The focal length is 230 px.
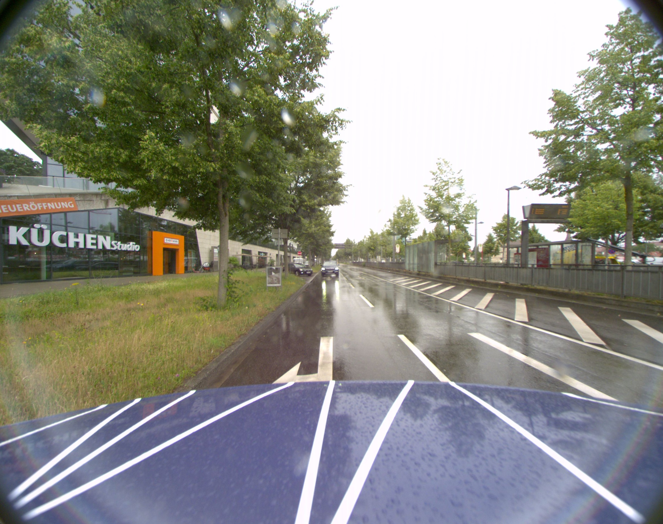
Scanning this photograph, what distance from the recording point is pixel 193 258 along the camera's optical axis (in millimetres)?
43623

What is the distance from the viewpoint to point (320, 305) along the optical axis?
9.12 m

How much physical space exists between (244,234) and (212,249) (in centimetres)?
1677

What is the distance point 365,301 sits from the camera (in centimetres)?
991

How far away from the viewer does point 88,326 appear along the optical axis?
5218 mm

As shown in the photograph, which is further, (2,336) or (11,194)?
(11,194)

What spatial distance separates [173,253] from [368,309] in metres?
24.1

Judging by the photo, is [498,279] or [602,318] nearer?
[602,318]

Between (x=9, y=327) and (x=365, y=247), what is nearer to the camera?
(x=9, y=327)

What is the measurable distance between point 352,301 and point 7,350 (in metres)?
8.71

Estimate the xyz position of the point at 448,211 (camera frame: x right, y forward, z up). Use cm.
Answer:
(850, 1718, 388)

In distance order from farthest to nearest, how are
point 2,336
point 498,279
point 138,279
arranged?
point 138,279 → point 498,279 → point 2,336

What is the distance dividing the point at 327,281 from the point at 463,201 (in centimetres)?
1389

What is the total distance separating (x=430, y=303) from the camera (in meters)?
8.92

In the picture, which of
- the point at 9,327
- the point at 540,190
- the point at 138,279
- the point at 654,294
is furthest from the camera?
the point at 138,279

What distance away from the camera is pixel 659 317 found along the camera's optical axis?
5633mm

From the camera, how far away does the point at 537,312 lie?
912cm

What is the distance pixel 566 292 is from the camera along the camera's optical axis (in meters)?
7.98

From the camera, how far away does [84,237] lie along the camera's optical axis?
607 inches

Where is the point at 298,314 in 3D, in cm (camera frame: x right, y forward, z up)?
(-113, 759, -163)

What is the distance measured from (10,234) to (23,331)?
43.1 feet

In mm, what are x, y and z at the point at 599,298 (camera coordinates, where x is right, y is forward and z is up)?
(8218, 7161, -1039)

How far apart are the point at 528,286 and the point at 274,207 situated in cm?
1084
